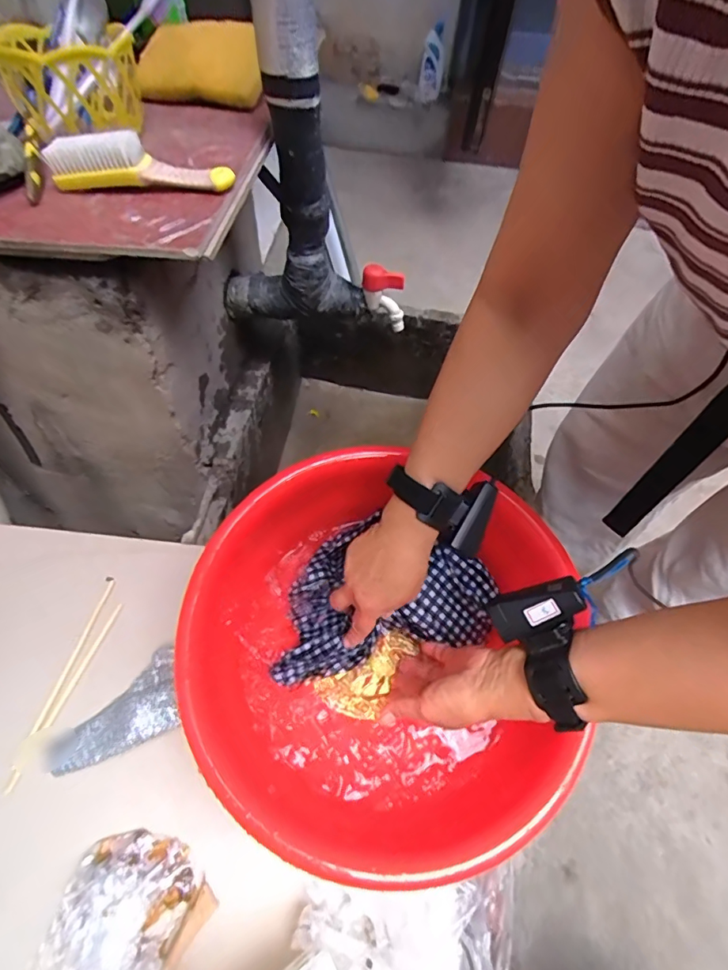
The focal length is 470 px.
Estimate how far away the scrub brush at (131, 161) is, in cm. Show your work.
Edge pixels: (46, 166), (229, 167)
Physical size across the line of sight ≈ 16.5 cm
Apparent size = √((229 - 46)² + (167 - 166)²) = 183 px
Depth = focal length · physical size / apparent size = 470 · 16.5 / 183 = 42.4 cm
